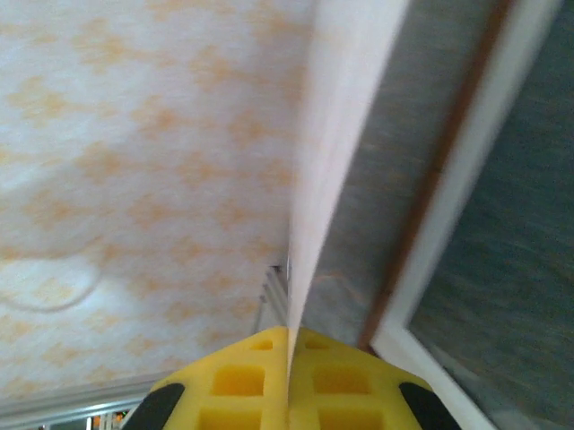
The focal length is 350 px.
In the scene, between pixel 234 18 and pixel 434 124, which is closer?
pixel 434 124

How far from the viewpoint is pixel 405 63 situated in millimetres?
344

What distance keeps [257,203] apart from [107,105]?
254mm

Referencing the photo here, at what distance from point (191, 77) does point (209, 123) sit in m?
0.063

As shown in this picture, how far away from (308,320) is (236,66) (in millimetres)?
363

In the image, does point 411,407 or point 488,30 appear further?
point 488,30

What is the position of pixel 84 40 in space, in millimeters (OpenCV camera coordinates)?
(-226, -188, 381)

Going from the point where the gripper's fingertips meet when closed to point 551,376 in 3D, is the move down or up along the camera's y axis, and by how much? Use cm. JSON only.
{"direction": "down", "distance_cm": 6.9}

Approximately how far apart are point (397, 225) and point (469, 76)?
0.145 metres

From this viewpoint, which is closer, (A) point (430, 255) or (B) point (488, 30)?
(B) point (488, 30)

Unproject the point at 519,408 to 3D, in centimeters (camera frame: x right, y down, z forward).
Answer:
(15.7, 13.5, 23.7)

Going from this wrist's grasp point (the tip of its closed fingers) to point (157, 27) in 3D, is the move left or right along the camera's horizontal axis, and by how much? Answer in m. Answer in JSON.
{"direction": "left", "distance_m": 0.154}

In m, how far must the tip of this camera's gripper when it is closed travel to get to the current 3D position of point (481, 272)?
0.225

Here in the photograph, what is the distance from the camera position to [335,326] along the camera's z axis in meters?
0.445

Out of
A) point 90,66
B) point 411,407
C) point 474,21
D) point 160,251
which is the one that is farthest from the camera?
point 160,251

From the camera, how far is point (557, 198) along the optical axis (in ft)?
0.720

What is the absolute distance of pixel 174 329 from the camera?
25.35 inches

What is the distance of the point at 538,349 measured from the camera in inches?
8.94

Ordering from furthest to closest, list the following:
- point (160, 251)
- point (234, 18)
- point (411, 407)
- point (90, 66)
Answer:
point (160, 251), point (234, 18), point (90, 66), point (411, 407)

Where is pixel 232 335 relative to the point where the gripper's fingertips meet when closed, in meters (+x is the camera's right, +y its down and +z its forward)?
(-0.118, 0.216, 0.618)

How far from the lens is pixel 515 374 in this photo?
9.47 inches

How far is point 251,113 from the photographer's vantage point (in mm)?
491

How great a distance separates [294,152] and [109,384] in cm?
55.1

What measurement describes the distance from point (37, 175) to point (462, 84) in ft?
1.577

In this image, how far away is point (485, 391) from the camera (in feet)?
0.851

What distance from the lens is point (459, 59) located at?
0.287 m

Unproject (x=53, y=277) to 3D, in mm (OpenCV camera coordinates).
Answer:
(-346, 95, 506)
